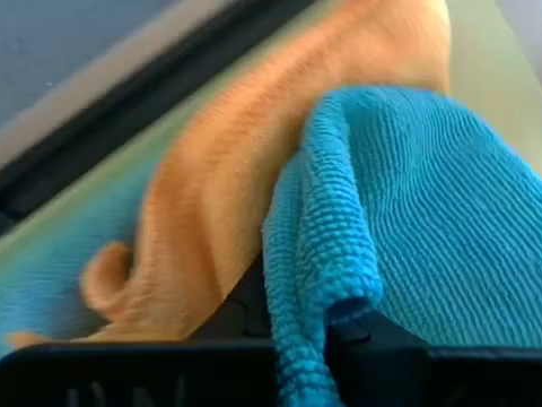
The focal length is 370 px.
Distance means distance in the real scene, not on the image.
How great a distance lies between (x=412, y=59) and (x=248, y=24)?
0.073 metres

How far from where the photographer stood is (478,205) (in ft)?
0.373

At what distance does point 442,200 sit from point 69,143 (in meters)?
0.139

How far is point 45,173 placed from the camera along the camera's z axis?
140 millimetres

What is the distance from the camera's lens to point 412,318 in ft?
0.335

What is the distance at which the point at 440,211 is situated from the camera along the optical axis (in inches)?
4.47

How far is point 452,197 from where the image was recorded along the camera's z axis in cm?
11.5

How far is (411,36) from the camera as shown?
0.402ft

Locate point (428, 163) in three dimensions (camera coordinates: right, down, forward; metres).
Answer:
(0.049, -0.013, 0.118)

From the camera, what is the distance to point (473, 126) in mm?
123

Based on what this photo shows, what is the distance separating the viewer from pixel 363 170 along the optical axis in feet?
0.365

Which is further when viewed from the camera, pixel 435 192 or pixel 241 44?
pixel 241 44

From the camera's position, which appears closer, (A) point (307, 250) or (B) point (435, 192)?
(A) point (307, 250)

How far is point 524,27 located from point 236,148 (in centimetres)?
19.4

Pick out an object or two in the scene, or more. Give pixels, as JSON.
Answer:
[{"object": "teal towel", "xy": [431, 226]}, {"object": "orange towel", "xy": [227, 180]}]

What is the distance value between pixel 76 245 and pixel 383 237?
0.315ft

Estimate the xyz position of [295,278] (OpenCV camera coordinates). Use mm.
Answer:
(5, 16, 79)
